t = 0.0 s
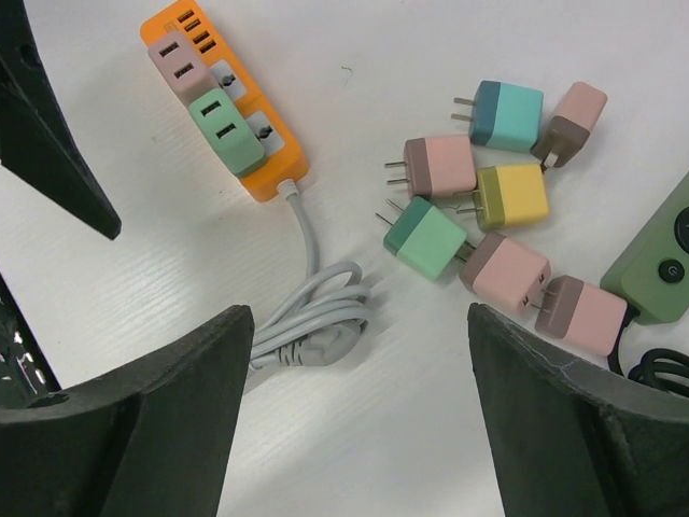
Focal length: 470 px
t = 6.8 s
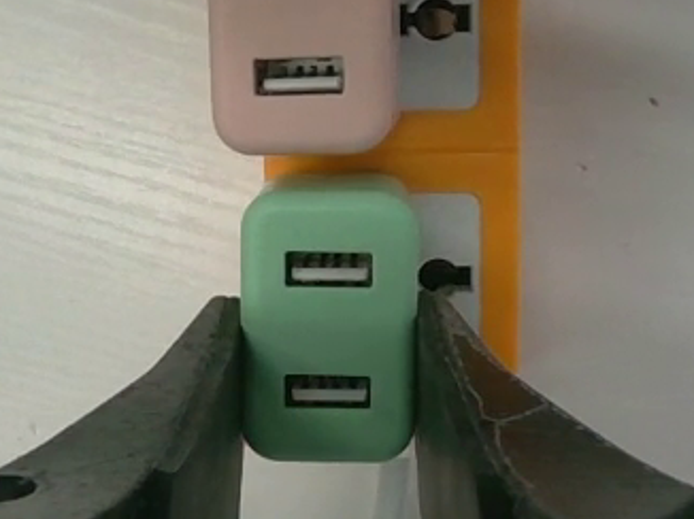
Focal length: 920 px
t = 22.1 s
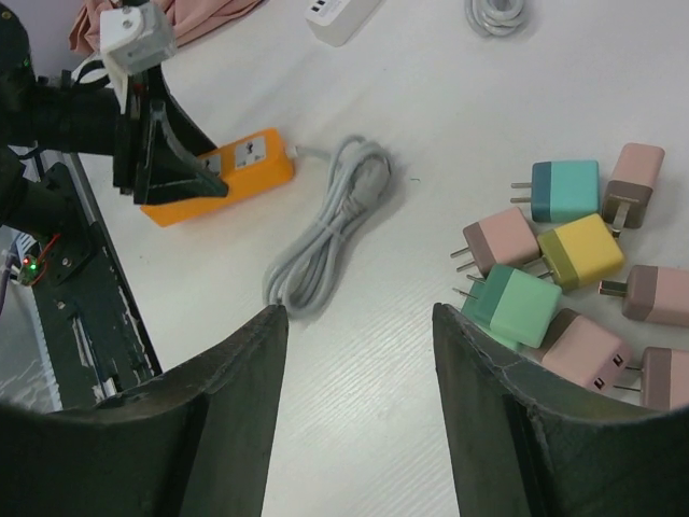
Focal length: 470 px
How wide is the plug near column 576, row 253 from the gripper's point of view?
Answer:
about 45 mm
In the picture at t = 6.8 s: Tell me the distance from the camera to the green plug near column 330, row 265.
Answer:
about 130 mm
